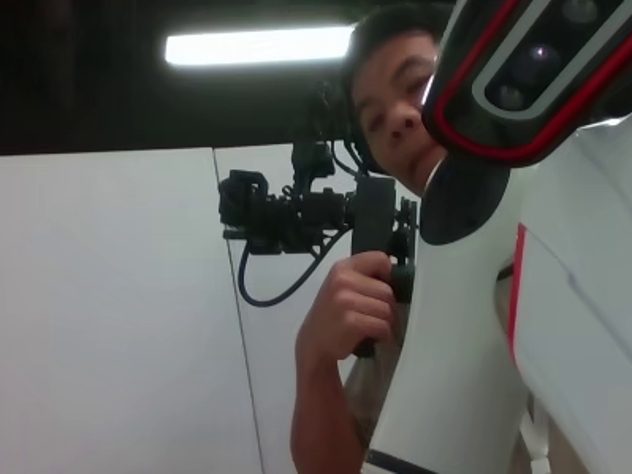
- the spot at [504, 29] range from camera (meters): 0.32
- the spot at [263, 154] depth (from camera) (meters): 1.62
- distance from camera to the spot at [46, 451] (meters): 1.30
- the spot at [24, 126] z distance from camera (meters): 4.55
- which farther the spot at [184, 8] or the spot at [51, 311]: spot at [184, 8]
